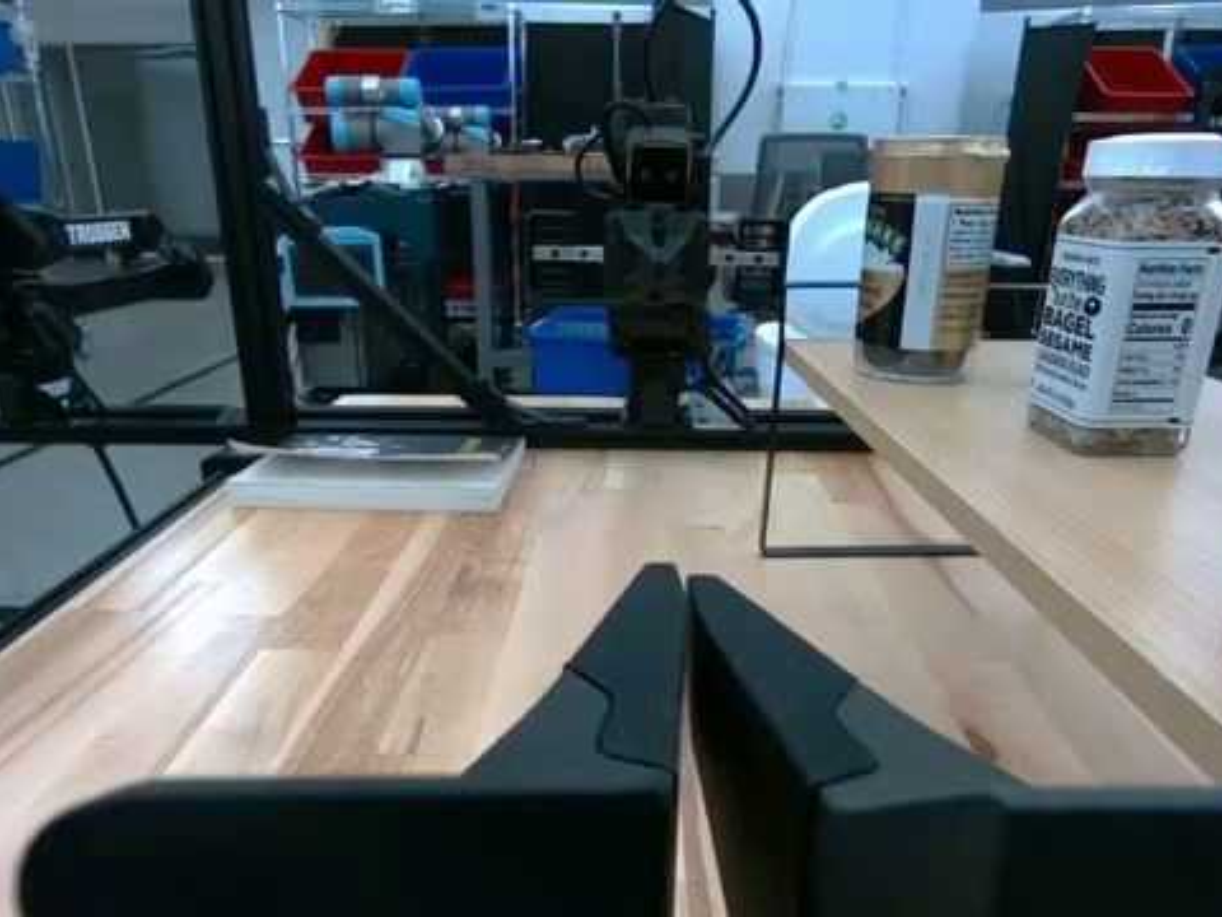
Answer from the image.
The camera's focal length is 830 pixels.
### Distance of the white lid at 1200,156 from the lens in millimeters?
258

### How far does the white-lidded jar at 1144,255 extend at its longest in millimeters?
105

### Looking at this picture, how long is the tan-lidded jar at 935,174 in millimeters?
110

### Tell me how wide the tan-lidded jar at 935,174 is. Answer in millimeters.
56

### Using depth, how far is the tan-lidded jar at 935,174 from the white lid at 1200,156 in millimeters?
118

